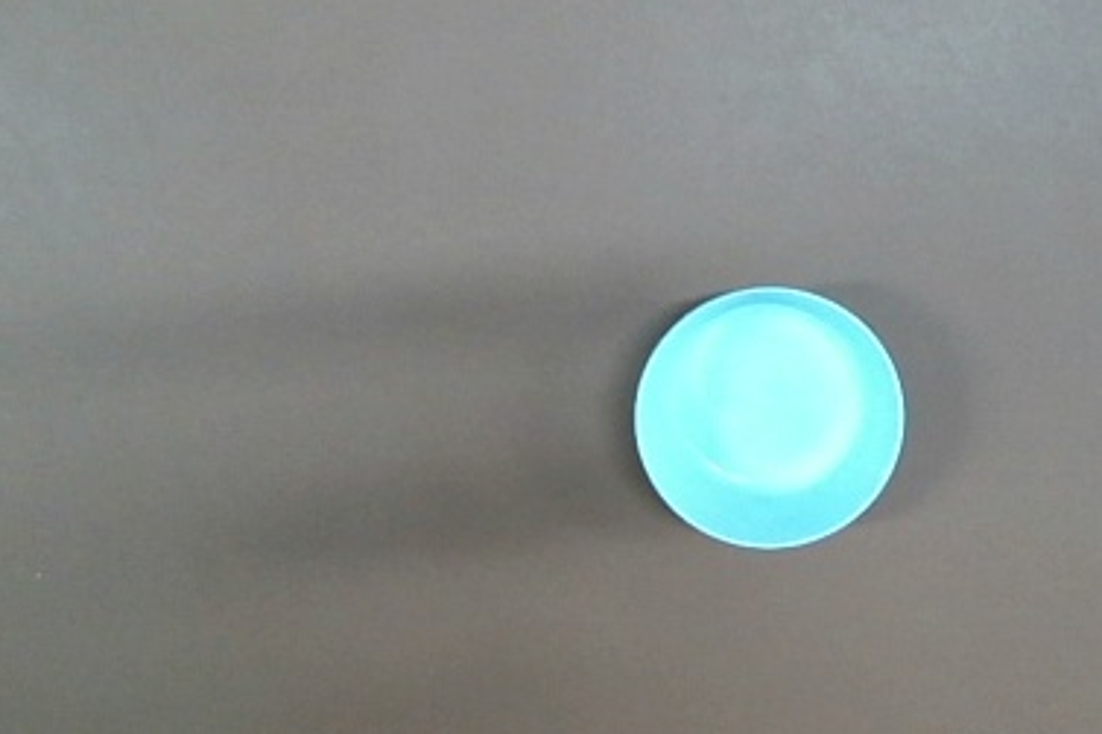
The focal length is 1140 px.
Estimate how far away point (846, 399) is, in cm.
54.4
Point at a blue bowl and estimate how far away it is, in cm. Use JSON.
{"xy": [770, 419], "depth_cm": 54.9}
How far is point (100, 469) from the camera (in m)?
0.569
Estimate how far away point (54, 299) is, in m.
0.554
